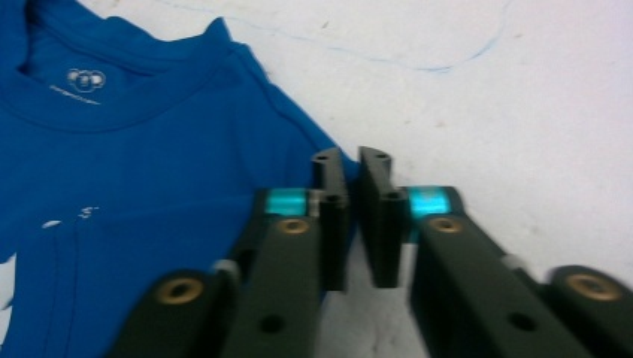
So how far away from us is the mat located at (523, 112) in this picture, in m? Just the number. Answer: 0.125
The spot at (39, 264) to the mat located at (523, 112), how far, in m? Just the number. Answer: 0.183
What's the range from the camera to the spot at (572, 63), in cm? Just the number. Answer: 13.3
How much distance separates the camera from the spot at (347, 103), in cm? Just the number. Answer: 13.4
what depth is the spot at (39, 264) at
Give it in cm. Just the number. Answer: 10.9
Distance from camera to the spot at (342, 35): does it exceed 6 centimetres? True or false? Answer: True
